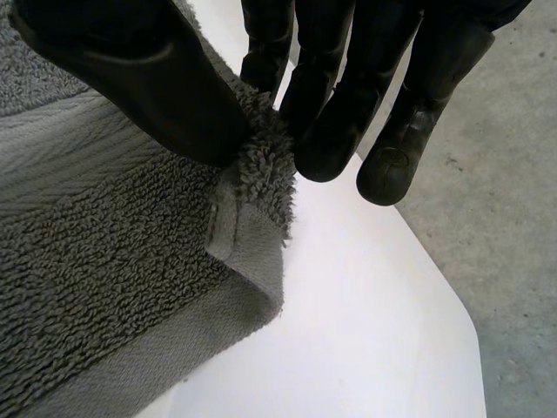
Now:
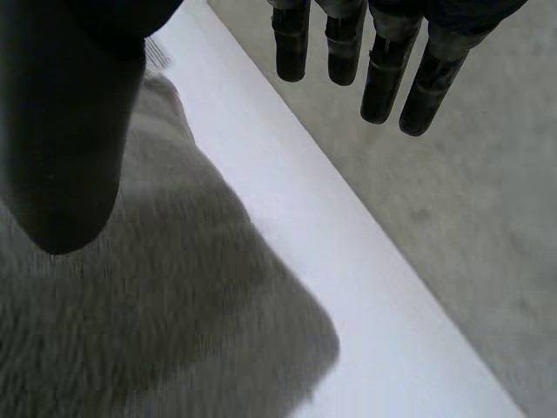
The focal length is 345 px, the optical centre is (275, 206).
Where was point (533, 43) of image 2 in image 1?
out of view
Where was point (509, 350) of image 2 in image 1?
[432, 208]
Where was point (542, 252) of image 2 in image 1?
[474, 98]
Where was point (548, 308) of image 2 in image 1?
[473, 160]
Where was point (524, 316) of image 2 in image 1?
[449, 171]
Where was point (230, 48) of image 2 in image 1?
out of view
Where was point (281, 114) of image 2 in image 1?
out of view
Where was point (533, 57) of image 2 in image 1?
out of view
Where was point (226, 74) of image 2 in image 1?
out of view
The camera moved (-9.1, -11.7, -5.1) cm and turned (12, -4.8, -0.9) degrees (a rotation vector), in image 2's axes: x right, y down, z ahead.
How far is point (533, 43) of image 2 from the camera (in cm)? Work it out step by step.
Same point in image 1: out of view, so can't triangulate
Estimated depth ~ 50.8 cm
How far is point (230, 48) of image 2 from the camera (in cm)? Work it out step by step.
Same point in image 1: out of view, so can't triangulate
Estimated depth ~ 70.1 cm
